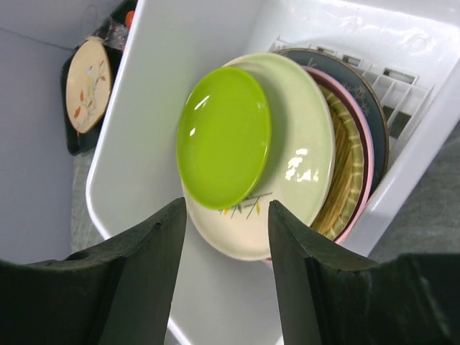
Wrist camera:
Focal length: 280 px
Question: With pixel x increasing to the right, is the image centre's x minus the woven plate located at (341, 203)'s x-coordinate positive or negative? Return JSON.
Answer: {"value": "negative"}

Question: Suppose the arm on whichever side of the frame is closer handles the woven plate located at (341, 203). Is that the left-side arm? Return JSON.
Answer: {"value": "no"}

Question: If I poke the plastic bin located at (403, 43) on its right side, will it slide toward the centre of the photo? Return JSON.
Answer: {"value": "yes"}

